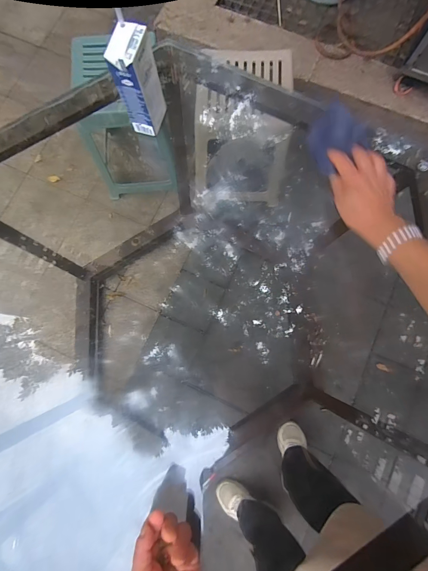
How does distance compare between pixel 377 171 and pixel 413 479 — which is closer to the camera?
pixel 377 171

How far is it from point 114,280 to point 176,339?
1.168 ft

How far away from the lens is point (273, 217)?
3.929ft

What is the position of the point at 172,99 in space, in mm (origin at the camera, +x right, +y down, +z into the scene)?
(-156, -706, 1122)

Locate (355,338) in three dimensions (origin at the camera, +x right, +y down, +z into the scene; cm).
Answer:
(55.5, 20.6, 115.6)

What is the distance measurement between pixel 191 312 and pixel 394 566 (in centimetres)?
94.2

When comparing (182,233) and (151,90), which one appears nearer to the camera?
(151,90)

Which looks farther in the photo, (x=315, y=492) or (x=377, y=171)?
(x=315, y=492)

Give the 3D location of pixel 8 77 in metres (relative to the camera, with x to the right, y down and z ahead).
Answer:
(-0.960, -0.974, 1.381)

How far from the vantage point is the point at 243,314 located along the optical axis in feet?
3.97

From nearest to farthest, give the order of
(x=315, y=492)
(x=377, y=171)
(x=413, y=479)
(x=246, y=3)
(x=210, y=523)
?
(x=377, y=171)
(x=315, y=492)
(x=413, y=479)
(x=210, y=523)
(x=246, y=3)

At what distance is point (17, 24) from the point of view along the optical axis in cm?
144.3

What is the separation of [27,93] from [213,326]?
144.2 centimetres

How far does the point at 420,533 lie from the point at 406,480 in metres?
0.84

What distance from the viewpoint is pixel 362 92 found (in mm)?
1217

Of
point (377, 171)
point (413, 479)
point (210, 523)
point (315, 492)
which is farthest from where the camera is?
point (210, 523)

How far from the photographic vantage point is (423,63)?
101.3 cm

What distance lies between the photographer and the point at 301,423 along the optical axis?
1293mm

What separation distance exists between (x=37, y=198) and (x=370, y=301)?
1.49m

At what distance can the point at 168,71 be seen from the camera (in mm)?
1071

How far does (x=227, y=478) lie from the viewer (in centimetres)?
105.4

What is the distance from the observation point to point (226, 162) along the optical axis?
1109 millimetres

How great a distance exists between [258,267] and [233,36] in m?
0.96
